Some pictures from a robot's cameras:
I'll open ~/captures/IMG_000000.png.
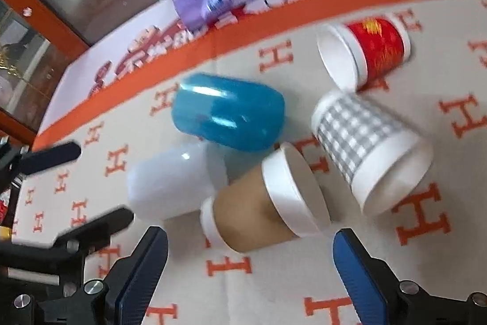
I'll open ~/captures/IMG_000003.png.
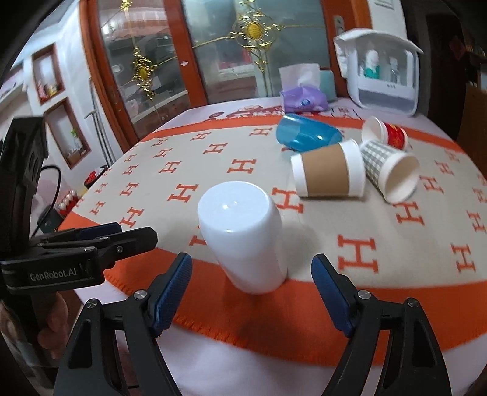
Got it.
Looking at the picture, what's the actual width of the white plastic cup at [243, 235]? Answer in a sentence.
The white plastic cup at [243, 235] has a width of 2.1 inches.
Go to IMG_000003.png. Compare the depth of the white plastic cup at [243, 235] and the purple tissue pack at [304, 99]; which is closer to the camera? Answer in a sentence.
Of the two, the white plastic cup at [243, 235] and the purple tissue pack at [304, 99], the one nearest the camera is the white plastic cup.
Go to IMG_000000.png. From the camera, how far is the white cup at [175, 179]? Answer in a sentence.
The distance between the lens and the white cup at [175, 179] is 9.6 inches.
